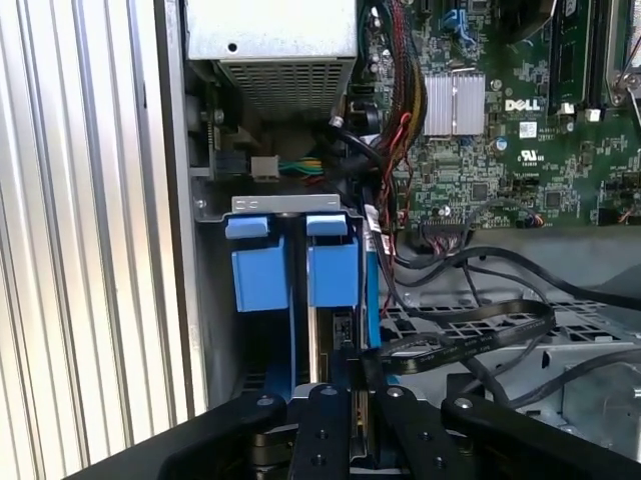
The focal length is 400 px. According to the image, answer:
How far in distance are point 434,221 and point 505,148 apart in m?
0.07

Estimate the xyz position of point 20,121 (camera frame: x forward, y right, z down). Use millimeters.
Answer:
(296, -226, -94)

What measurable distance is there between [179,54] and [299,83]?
5.6 centimetres

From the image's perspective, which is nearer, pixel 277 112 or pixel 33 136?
pixel 277 112

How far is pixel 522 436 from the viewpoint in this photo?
81 millimetres

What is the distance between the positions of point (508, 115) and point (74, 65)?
32.7cm

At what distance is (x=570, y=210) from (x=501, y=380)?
156 millimetres

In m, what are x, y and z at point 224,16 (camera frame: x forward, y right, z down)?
(0.142, -0.034, -0.083)

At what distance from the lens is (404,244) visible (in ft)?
1.02

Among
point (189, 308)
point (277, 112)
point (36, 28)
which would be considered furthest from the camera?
point (36, 28)

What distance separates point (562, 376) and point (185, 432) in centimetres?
21.8

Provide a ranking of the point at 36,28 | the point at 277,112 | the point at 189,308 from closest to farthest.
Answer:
the point at 189,308
the point at 277,112
the point at 36,28

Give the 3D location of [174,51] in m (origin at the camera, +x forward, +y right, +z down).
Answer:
(0.140, -0.051, -0.069)

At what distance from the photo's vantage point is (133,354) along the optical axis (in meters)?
0.33

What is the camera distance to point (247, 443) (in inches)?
3.65

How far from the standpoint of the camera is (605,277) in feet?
1.07

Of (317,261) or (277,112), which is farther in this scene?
(277,112)

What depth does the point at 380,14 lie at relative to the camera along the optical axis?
0.22 metres

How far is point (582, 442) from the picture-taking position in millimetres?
78

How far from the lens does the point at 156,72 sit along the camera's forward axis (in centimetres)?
30.0

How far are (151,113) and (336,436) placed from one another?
294 millimetres

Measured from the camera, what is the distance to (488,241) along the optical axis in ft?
1.04

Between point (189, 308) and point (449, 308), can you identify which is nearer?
point (189, 308)
